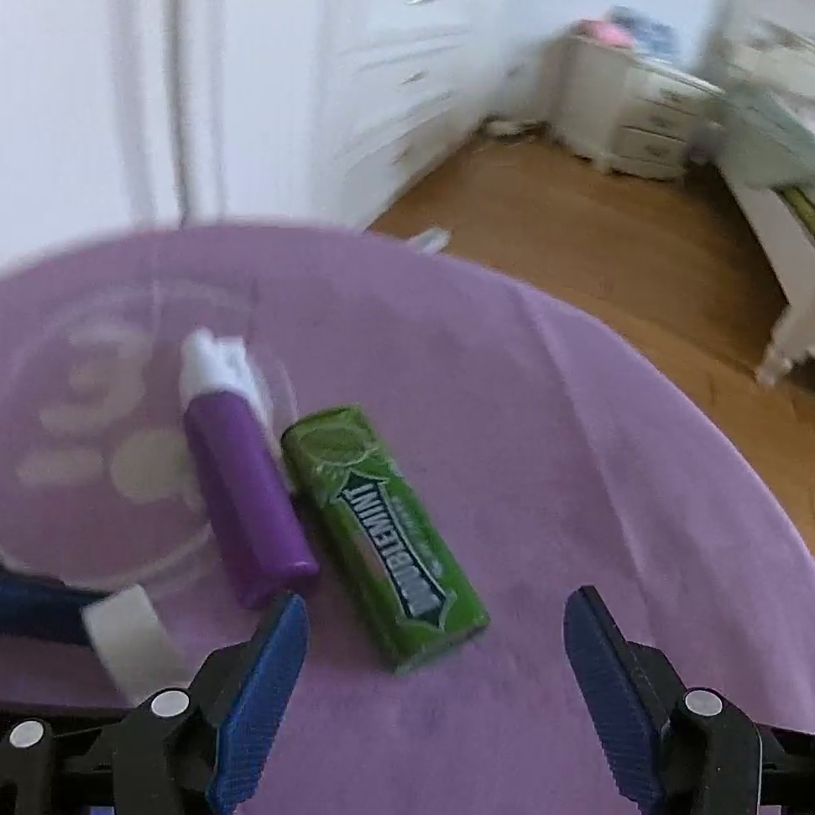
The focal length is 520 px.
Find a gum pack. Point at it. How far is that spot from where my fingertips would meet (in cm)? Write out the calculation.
Where the fingertips would meet: pixel (434, 621), depth ~ 12.9 cm
Gum pack: pixel (385, 542), depth ~ 15.4 cm
Ahead = object depth - fingertip depth = 15.4 - 12.9 = 2.5 cm
Right of the fingertips ~ -1.4 cm
Down from the fingertips ~ -1.7 cm
Total distance = sqrt(ahead**2 + right**2 + down**2) = sqrt(2.5**2 + (-1.4)**2 + (-1.7)**2) = 3.3 cm
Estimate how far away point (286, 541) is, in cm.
15.0
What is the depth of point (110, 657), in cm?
11.0
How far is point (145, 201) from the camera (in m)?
0.50
